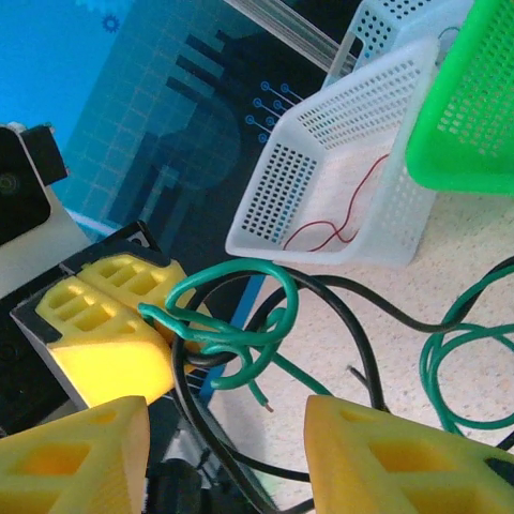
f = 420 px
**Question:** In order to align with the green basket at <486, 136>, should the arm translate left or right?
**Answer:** right

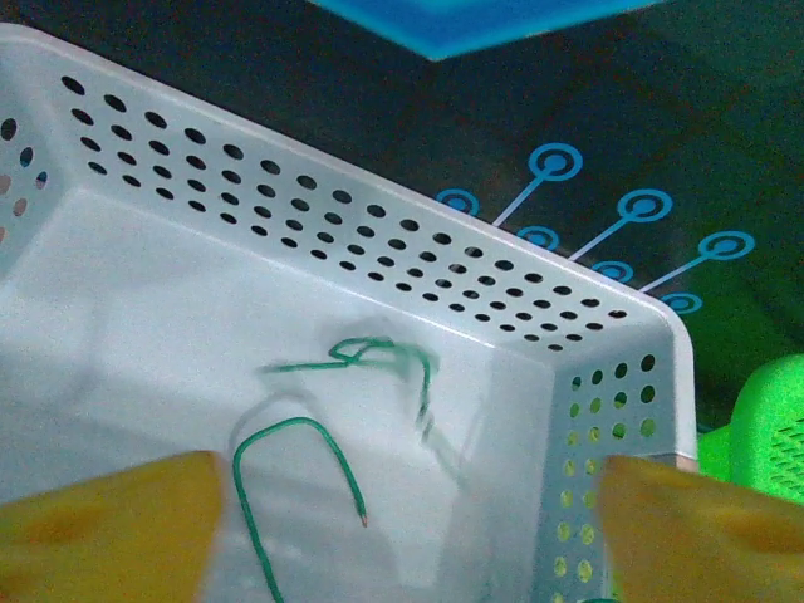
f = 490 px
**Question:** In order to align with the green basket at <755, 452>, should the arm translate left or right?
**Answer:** right

